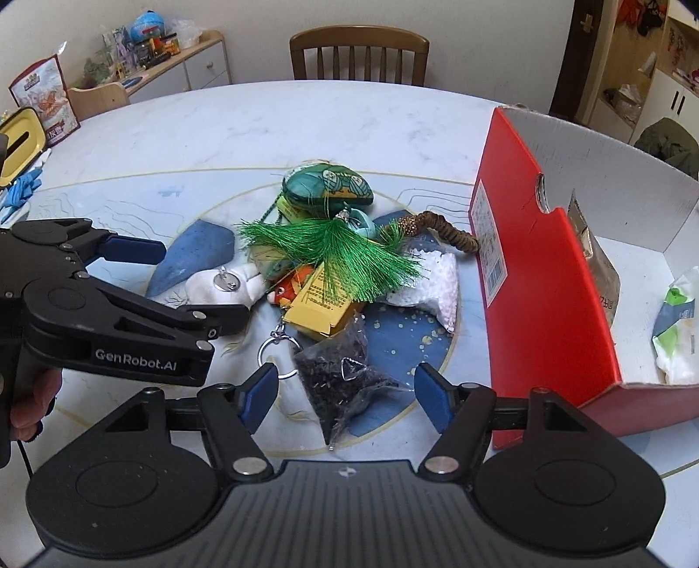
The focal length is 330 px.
the camera and the metal pin seen at x=223, y=284 more than 5 inches apart? Yes or no?
=> yes
Which of the brown packet seen at x=599, y=262 and the wooden chair seen at x=358, y=36 is at the greater distance from the camera?
=> wooden chair
How far is the surface at x=420, y=321 from the metal pin seen at x=223, y=284, in inches? Number only.
=> 5.2
The red box seen at x=545, y=284 is how far from the camera, in inches? Number only.
=> 5.2
Could you work out the distance between the red box seen at x=545, y=284 and the wooden chair seen at x=358, y=36, in inches? Number only.
=> 42.1
Please report the distance between the lens and the yellow carton seen at x=319, y=306. Report lengths in inches. Number only.
=> 7.4
What depth does the camera see the green tasselled pouch seen at x=327, y=190 at, in inches? Number only.
=> 9.1
